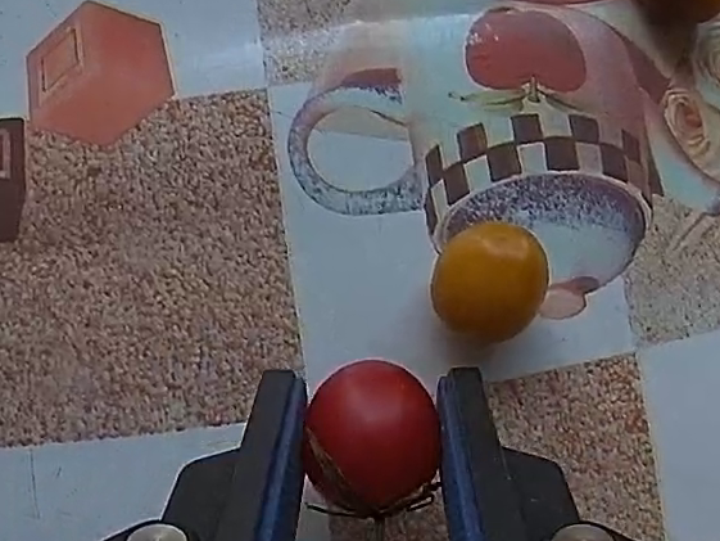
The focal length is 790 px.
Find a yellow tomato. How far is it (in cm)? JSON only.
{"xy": [489, 282], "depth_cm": 13.5}
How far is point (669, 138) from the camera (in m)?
0.164
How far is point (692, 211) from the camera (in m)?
0.161
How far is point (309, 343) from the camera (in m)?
0.145
